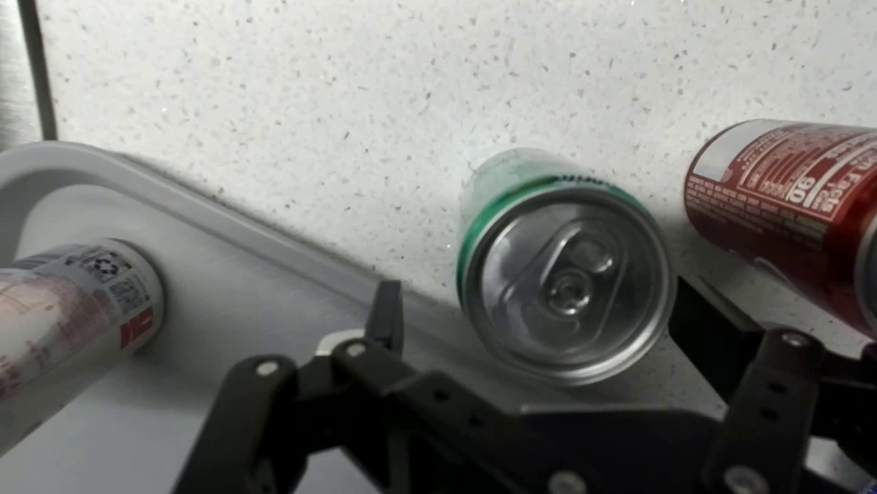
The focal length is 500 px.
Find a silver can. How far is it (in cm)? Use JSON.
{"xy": [80, 290], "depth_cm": 19.0}
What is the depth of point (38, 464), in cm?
27.1
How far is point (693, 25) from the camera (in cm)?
20.3
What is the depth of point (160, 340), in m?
0.247
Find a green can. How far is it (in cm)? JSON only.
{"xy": [567, 278], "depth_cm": 13.1}
